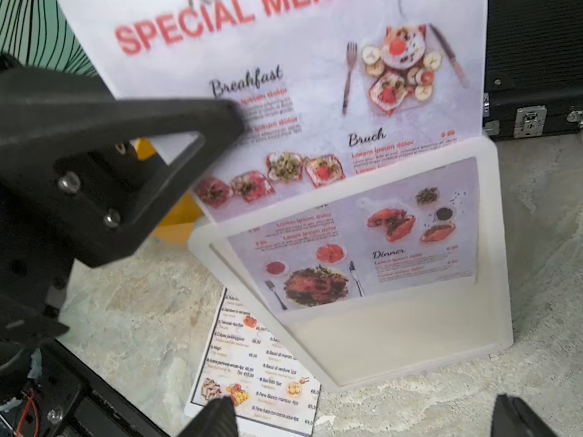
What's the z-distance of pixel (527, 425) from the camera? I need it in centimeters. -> Close to 7.5 cm.
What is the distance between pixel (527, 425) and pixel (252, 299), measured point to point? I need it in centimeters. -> That's roughly 18.0 cm.
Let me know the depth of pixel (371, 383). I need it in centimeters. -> 32.9 cm from the camera.
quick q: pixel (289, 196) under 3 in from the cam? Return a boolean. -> false
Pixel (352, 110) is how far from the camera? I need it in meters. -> Close to 0.153 m.
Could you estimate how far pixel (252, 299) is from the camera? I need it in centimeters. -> That's 23.9 cm.
